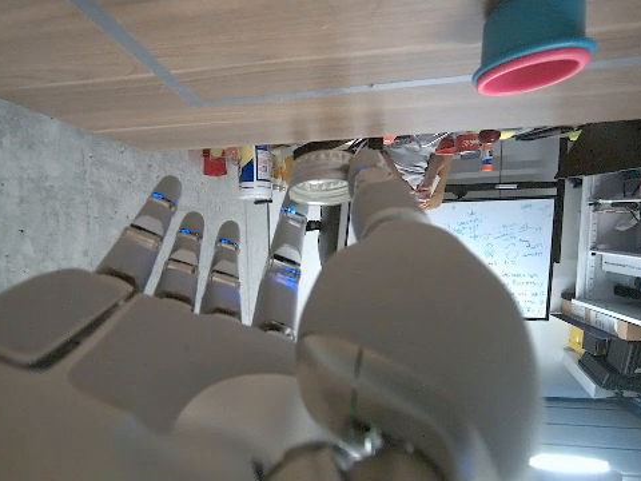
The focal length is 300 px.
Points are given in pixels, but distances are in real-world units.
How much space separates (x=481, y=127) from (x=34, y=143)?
2.435 ft

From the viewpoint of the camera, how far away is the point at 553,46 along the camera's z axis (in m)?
0.23

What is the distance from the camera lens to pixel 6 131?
0.33 metres

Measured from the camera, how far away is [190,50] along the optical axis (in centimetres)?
26.4

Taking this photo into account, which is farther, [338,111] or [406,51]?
[338,111]

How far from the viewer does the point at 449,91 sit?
42.2 centimetres

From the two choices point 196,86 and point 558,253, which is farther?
point 558,253

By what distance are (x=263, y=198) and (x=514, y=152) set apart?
75.37 inches

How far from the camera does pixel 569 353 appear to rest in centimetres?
237.2

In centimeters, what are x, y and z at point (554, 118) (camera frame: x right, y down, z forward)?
(40.7, -19.9, 59.4)

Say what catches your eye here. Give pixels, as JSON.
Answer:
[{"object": "small pale round bottle cap", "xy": [319, 175]}]

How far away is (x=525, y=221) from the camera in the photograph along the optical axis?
2085mm

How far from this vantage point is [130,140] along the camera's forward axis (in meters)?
0.53

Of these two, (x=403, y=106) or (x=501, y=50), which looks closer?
(x=501, y=50)

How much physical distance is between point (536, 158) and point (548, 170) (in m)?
0.10

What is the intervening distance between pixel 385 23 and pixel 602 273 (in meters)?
2.58

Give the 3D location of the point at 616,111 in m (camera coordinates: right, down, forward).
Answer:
(0.490, -0.200, 0.581)

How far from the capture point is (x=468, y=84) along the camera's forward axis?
40.5 cm
